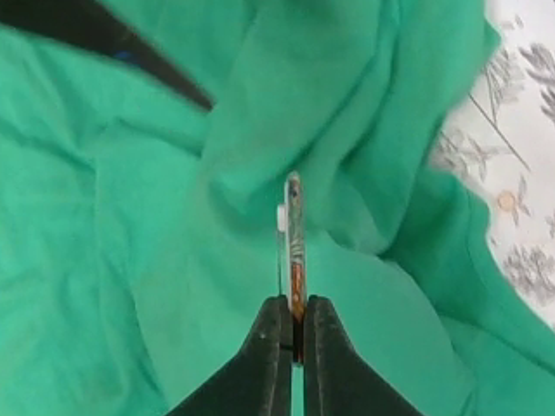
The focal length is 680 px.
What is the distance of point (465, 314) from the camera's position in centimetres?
32.1

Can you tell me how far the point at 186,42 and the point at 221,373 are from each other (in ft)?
0.923

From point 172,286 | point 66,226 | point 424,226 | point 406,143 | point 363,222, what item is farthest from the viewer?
point 66,226

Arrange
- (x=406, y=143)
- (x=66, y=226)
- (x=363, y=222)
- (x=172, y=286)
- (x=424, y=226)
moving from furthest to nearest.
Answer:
(x=66, y=226)
(x=172, y=286)
(x=424, y=226)
(x=406, y=143)
(x=363, y=222)

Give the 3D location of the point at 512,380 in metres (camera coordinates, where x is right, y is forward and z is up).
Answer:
(0.110, 0.312, -0.081)

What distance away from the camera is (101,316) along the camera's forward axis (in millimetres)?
363

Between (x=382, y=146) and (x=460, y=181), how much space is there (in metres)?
0.057

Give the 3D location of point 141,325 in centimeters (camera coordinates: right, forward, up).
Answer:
(-6.8, 34.6, -5.9)

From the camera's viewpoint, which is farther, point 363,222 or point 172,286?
point 172,286

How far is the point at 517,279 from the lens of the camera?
0.319m

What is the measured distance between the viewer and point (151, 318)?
13.50 inches

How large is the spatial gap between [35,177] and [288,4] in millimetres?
165

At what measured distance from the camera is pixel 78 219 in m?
0.371

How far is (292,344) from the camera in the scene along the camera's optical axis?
11.5 centimetres

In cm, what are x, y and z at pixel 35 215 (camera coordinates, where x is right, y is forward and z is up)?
(-13.2, 37.7, -0.4)

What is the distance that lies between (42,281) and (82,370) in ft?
0.174

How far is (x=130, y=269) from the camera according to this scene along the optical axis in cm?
35.9

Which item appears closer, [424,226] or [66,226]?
[424,226]

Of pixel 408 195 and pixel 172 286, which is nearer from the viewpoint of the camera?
pixel 408 195

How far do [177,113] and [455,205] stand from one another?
14.9cm

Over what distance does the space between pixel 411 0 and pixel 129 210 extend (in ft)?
0.573

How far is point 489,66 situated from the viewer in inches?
12.82

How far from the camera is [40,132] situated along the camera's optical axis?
376mm
